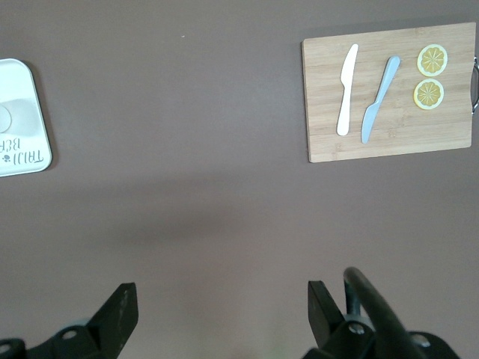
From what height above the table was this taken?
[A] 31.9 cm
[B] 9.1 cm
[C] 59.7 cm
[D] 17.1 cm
C
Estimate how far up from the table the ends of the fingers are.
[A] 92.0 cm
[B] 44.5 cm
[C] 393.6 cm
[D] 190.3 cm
B
